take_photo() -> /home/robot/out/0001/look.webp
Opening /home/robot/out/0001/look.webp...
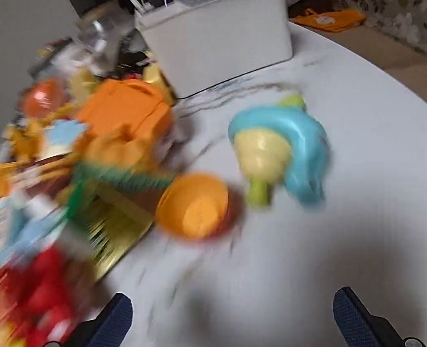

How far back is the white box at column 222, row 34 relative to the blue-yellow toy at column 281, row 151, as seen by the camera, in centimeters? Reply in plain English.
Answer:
The extra depth of the white box at column 222, row 34 over the blue-yellow toy at column 281, row 151 is 9.9 centimeters.
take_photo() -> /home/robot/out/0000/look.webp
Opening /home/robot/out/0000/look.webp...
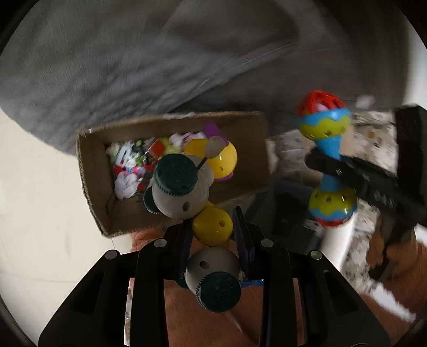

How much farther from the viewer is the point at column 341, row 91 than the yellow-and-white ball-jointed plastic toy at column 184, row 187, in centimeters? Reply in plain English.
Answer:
Measured from the camera, the point at column 341, row 91 sits behind the yellow-and-white ball-jointed plastic toy at column 184, row 187 by 8.7 centimeters.
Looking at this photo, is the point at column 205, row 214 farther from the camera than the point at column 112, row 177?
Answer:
no
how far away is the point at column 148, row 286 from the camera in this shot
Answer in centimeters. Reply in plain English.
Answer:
The point at column 148, row 286 sits 4.8 centimeters from the camera.
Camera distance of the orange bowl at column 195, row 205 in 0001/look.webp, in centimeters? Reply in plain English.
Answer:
Along the camera's viewing axis, the orange bowl at column 195, row 205 in 0001/look.webp is 16.4 centimeters out.
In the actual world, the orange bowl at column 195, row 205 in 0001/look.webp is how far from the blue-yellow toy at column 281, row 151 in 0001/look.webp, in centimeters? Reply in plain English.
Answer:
The blue-yellow toy at column 281, row 151 in 0001/look.webp lies at a distance from the orange bowl at column 195, row 205 in 0001/look.webp of about 6.4 centimeters.
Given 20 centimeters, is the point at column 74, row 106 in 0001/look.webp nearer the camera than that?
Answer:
no
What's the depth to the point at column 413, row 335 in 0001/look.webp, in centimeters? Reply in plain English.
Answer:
The point at column 413, row 335 in 0001/look.webp appears at a camera distance of 9.1 centimeters.
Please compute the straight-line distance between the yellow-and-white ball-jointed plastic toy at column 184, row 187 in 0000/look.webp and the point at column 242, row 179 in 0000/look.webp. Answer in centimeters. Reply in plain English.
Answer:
Going straight from the yellow-and-white ball-jointed plastic toy at column 184, row 187 in 0000/look.webp to the point at column 242, row 179 in 0000/look.webp covers 39.6 centimeters.
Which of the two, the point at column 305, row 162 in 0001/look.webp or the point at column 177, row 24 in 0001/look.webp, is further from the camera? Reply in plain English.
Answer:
Ranking the point at column 305, row 162 in 0001/look.webp and the point at column 177, row 24 in 0001/look.webp by depth, the farther comes out as the point at column 177, row 24 in 0001/look.webp.
